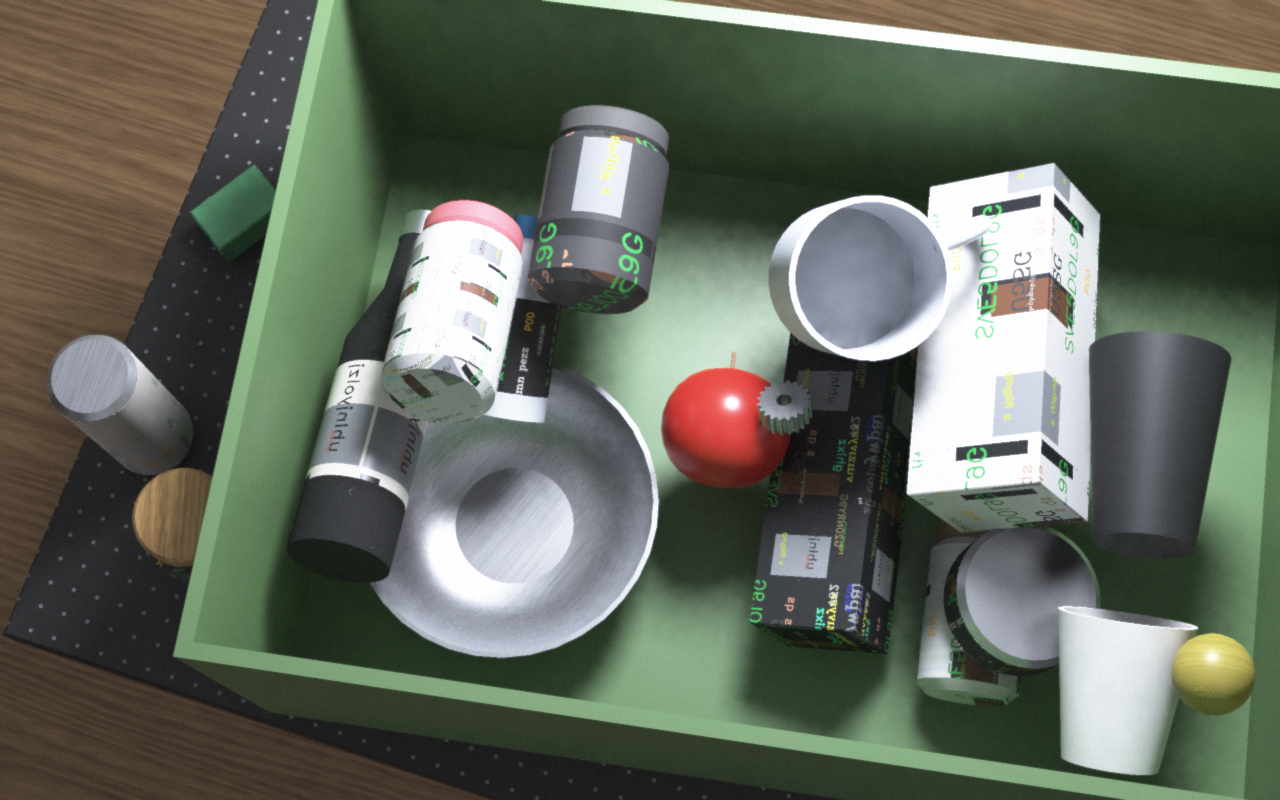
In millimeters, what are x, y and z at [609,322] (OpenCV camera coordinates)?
(-20, -50, 1263)

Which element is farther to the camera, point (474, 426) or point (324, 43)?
point (474, 426)

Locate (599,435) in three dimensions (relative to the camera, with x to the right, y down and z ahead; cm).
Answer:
(-2.5, 2.2, 121.4)

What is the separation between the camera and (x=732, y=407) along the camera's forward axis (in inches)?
44.01

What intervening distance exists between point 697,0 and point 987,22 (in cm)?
30.1

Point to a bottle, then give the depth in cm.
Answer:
[361, 449], 110.8 cm

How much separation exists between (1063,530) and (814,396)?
0.603 feet

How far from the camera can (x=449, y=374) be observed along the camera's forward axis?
3.453ft

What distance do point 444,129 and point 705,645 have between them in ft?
1.250

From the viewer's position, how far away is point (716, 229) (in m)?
1.278

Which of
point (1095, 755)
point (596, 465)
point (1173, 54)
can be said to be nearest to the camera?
point (1095, 755)

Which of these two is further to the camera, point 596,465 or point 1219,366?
point 596,465

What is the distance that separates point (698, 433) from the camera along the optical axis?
1120 mm

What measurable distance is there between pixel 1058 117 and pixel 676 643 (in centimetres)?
39.1

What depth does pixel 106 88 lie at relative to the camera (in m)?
2.032

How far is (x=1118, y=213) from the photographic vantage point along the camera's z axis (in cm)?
124.9

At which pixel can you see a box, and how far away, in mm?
(838,505), 1143 mm

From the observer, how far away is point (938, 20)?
2.014 m

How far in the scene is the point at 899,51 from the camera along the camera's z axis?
3.551 feet
